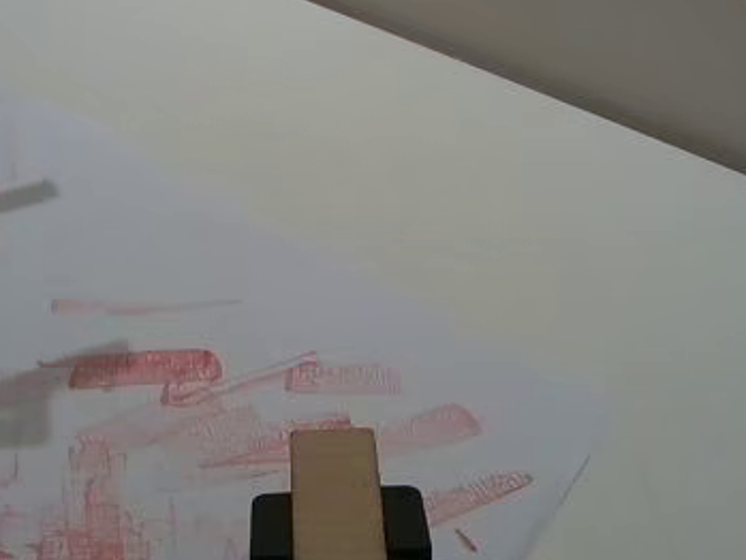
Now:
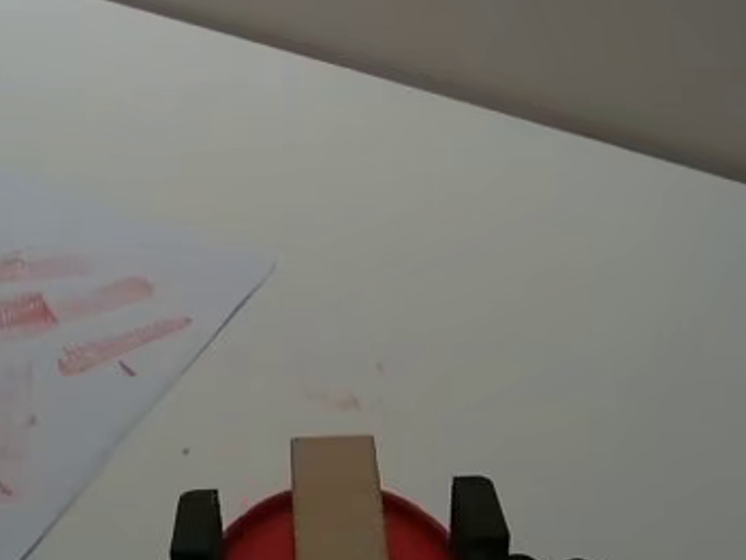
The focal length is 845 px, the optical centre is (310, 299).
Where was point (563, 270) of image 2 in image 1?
out of view
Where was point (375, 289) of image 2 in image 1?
[745, 459]
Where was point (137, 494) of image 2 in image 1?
out of view
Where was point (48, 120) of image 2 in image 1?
[328, 177]
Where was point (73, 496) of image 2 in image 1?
out of view
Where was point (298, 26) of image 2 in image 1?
[606, 85]
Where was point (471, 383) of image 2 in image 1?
out of view
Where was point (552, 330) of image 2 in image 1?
out of view
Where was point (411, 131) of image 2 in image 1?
out of view
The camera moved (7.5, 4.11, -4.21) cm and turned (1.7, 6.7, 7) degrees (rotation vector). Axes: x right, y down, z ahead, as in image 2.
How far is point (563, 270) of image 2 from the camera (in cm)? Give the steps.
Same point in image 1: out of view, so can't triangulate
Depth ≈ 29.3 cm
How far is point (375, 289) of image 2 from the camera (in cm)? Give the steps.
Same point in image 1: (745, 459)
Lens distortion: small
With the camera's turn undone = (745, 459) rotated by (-1.7, -6.7, -7) degrees = (645, 430)
Shift in x = 645 - 375 = 270 px
Pixels from centre = 645 - 310 = 335 px
Depth = (focal length * move right - pixels from centre * move ahead) / shift = (845 * 7.5 - 335 * (-4.21)) / 270 = (6337.5 - (-1410.35)) / 270 = 7747.85 / 270 = 28.7 cm
